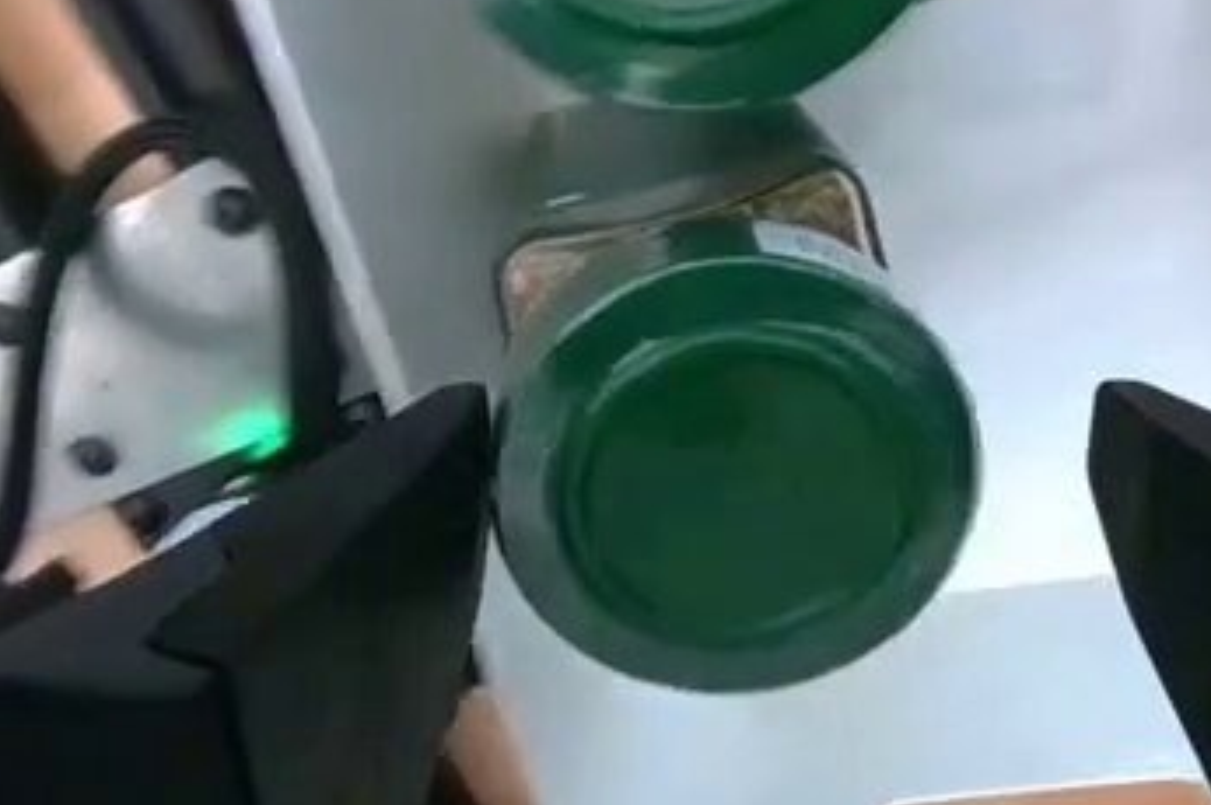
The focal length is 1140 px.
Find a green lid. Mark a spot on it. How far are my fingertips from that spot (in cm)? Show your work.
Where the fingertips would meet: pixel (782, 447), depth ≈ 11.0 cm
Green lid: pixel (733, 463), depth ≈ 9.3 cm
Ahead = object depth - fingertip depth = 9.3 - 11.0 = -1.7 cm
Right of the fingertips ≈ -0.6 cm
Down from the fingertips ≈ -0.2 cm
Distance = √(ahead² + right² + down²) = √((-1.7)² + (-0.6)² + (-0.2)²) = 1.8 cm
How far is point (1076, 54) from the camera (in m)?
0.192
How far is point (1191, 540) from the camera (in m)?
0.089
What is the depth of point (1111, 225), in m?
0.202
